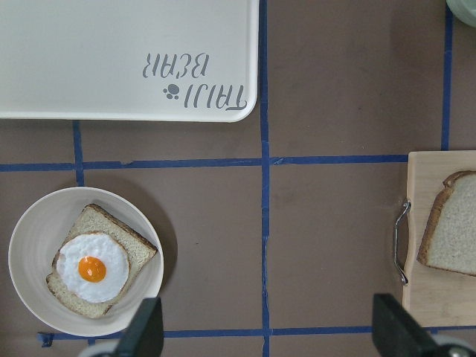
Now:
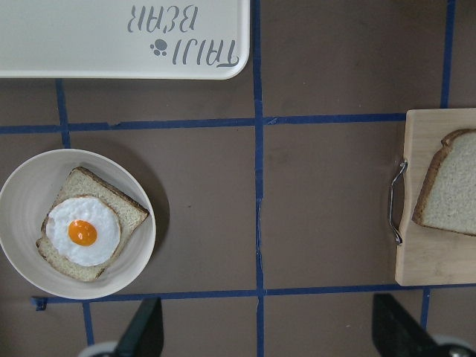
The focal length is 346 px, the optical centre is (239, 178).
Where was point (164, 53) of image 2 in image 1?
[176, 97]
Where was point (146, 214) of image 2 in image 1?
[155, 251]
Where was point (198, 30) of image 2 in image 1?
[208, 76]
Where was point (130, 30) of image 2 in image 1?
[145, 76]
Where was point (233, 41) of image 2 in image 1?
[241, 86]
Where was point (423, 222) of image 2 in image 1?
[428, 263]
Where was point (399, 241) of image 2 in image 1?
[405, 281]
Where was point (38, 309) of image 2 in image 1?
[44, 345]
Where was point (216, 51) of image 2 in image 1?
[226, 95]
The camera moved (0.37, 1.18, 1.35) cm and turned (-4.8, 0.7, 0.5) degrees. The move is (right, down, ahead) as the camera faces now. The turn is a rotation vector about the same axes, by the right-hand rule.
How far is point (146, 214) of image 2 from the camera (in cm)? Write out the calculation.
In image 1: (155, 251)
Lens distortion: small
Without the rotation = (155, 251) rotated by (4.8, -0.7, -0.5) degrees = (152, 222)
Disparity in y = 222 - 214 = 8 px, too small to triangulate
Depth: about 43.4 cm
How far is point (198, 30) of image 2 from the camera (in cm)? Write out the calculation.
In image 1: (208, 76)
Lens distortion: small
Without the rotation = (208, 76) rotated by (4.8, -0.7, -0.5) degrees = (202, 44)
Disparity in y = 44 - 30 = 14 px
Pixels from centre = 44 - 178 = -134 px
Depth = (focal length * move down - pixels from centre * move ahead) / disparity = (346 * 1.18 - (-134) * 1.35) / 14 = (408.28 - (-180.9)) / 14 = 589.18 / 14 = 42.1 cm
